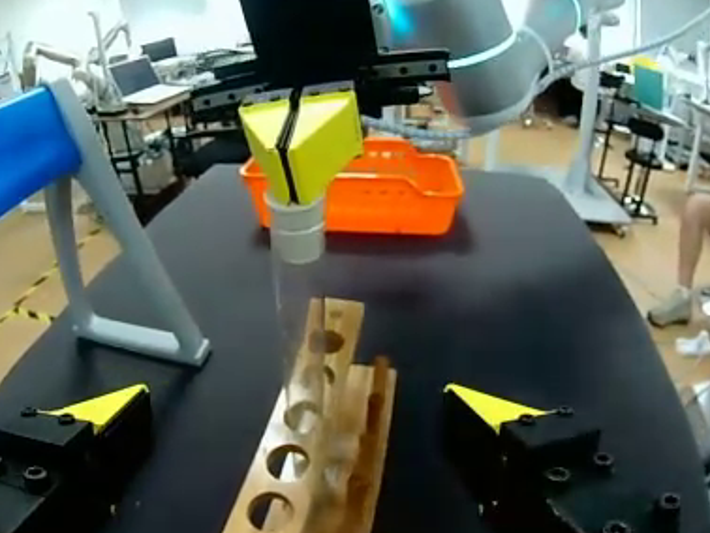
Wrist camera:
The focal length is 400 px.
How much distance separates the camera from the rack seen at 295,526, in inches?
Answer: 6.1 in
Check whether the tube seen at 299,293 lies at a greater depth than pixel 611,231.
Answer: nope
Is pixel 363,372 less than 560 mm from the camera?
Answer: yep
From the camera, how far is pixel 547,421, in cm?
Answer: 7.2 cm
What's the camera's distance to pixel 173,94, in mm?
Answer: 1832 mm
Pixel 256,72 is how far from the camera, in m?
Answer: 0.189 m
